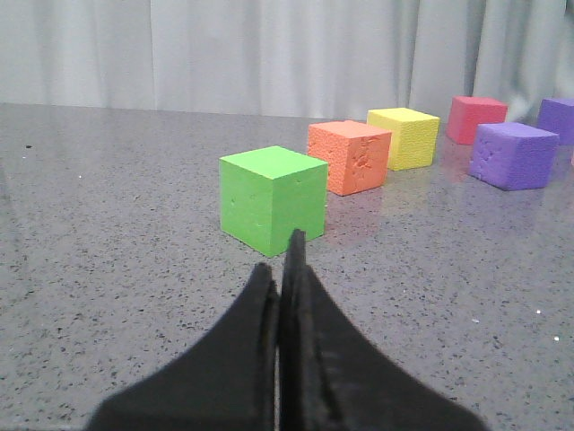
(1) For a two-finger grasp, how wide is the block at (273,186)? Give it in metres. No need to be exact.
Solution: Around 0.08 m.
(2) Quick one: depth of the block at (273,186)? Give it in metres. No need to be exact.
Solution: Around 0.30 m.
